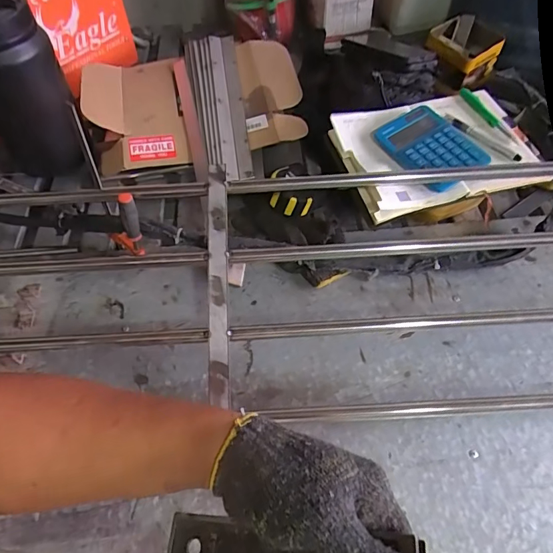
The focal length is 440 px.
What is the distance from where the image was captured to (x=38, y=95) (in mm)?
657

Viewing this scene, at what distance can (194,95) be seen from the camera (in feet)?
2.527

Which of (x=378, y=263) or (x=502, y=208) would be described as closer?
(x=378, y=263)

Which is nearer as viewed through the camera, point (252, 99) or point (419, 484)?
point (419, 484)

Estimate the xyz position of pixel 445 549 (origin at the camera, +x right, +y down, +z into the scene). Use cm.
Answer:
(17.4, 28.1, 45.1)

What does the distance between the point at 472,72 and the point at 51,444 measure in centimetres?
87.6

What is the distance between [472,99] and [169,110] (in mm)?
492

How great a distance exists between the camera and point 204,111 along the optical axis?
29.97 inches

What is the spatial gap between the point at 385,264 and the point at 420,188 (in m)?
0.114

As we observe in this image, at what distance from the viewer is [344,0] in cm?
85.4

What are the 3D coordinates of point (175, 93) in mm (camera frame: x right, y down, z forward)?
(-175, -318, 761)

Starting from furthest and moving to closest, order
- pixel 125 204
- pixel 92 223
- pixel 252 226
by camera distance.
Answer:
pixel 252 226 → pixel 92 223 → pixel 125 204

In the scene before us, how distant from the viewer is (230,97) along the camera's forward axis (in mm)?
770

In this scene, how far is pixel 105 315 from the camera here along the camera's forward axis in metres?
0.609

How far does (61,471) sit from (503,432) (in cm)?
46.3

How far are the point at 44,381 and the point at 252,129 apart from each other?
0.533 m

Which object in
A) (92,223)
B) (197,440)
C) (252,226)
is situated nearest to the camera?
(197,440)

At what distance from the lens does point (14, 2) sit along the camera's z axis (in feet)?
1.886

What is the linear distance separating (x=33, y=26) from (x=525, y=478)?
33.25 inches

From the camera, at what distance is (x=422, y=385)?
0.546 metres

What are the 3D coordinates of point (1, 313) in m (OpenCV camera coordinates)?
(-0.389, 0.052, 0.618)

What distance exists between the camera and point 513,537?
0.454 metres

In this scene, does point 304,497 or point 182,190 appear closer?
point 304,497
